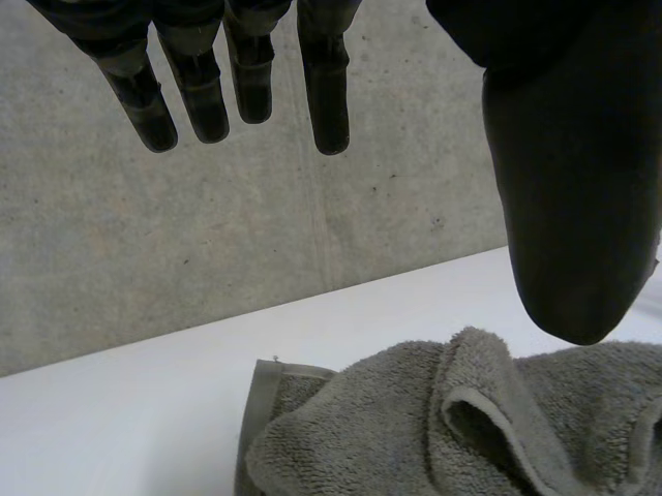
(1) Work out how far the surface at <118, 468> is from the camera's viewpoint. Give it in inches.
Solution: approx. 13.5 in
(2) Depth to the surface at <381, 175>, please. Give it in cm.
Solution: approx. 66.5 cm
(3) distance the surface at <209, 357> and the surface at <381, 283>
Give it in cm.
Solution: approx. 30.0 cm
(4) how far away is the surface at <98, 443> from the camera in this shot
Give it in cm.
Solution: approx. 37.6 cm
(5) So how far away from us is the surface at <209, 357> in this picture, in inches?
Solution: approx. 20.3 in
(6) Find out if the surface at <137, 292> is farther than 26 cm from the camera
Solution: yes
